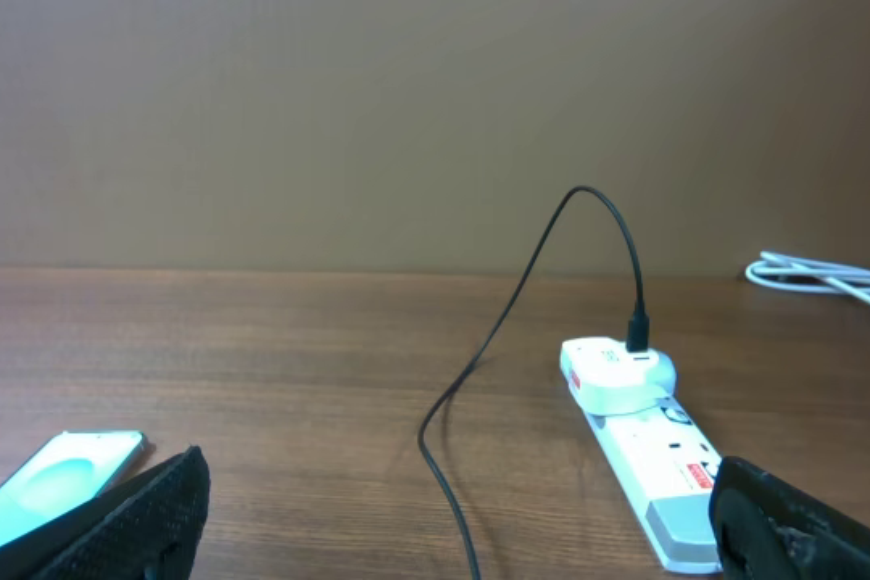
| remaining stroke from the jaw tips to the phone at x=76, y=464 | 7.5 inches |
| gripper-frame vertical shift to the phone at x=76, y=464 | 7.0 inches down |
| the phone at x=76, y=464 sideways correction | 10.1 inches left |
